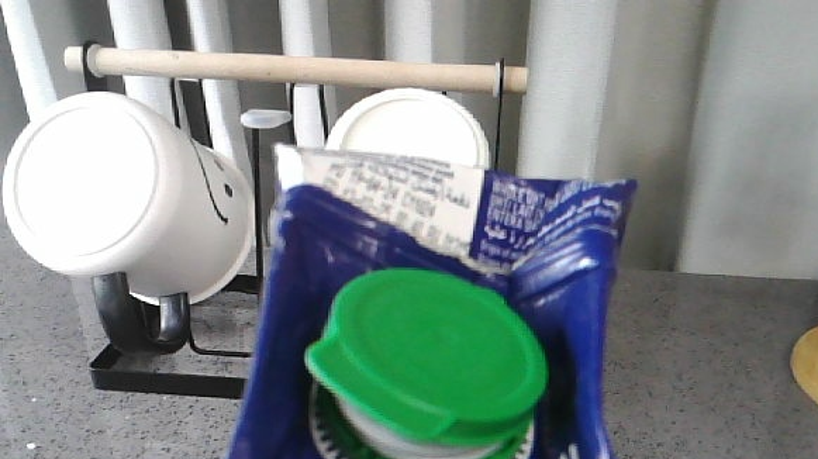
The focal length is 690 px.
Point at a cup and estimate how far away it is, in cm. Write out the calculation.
Location: (110, 190)
Edge pixels: (104, 274), (159, 115)
Apparent size = √((159 - 104)² + (274 - 115)²) = 168 px
Physical size ≈ 7.5 cm
Distance from the camera = focal length · physical size / apparent size = 690 · 7.5 / 168 = 30.8 cm
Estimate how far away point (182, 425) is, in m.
0.371
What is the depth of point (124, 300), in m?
0.317
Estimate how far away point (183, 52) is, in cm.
36.4
